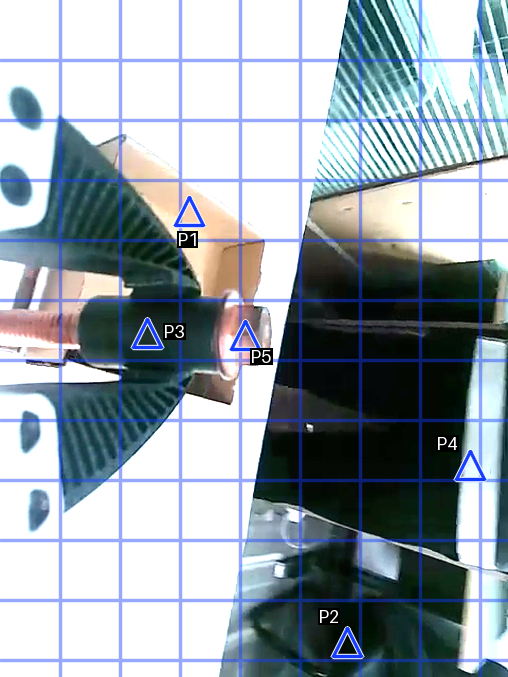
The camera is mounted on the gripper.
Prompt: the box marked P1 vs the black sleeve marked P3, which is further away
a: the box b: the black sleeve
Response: a

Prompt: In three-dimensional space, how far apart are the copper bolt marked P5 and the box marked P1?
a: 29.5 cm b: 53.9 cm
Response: a

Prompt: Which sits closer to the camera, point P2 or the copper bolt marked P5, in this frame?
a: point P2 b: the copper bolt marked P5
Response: b

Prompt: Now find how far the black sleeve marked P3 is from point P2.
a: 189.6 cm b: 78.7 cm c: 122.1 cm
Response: a

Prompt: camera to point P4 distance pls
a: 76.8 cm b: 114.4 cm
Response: a

